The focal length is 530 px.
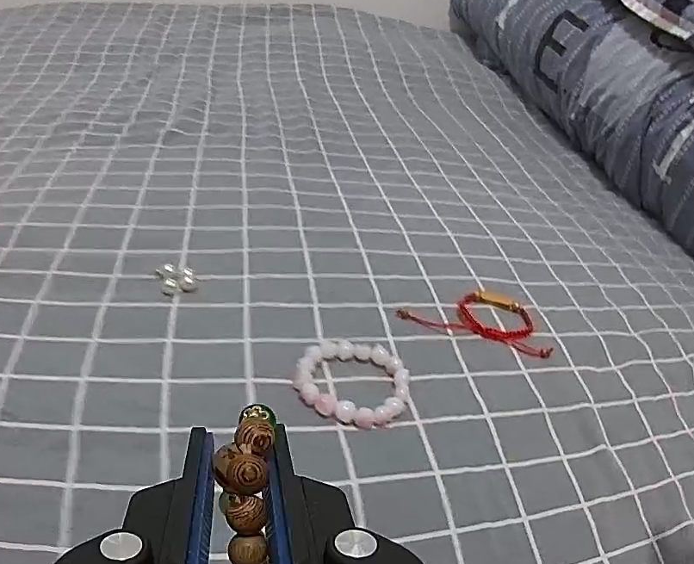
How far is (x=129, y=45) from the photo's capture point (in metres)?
0.838

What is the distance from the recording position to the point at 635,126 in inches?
26.62

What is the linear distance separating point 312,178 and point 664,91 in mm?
533

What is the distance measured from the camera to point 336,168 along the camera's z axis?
0.604 m

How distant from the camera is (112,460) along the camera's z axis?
0.801 feet

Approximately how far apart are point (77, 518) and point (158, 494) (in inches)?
6.98

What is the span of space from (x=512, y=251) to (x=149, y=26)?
2.668 feet

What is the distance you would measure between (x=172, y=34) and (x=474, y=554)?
3.197ft

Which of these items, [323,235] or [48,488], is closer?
[48,488]

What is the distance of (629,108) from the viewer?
682 mm

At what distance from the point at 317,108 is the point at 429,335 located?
1.607 feet

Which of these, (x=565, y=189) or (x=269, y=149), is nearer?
(x=269, y=149)

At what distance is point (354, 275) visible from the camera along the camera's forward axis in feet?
1.391

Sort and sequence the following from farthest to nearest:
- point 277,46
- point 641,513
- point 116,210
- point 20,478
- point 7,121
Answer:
point 277,46, point 7,121, point 116,210, point 641,513, point 20,478

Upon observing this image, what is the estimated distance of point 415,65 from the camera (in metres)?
0.964

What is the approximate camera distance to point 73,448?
243mm

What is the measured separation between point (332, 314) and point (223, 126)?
0.377m

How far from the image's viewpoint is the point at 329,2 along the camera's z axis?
3.572 ft

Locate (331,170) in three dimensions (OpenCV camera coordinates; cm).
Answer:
(-1.6, -12.6, 59.6)

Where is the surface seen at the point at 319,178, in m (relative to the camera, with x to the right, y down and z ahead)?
(-0.028, -0.113, 0.572)

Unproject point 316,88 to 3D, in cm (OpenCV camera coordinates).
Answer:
(-3.9, -31.3, 81.8)

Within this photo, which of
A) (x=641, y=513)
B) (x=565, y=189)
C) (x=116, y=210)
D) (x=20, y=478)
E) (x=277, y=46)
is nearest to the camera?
(x=20, y=478)
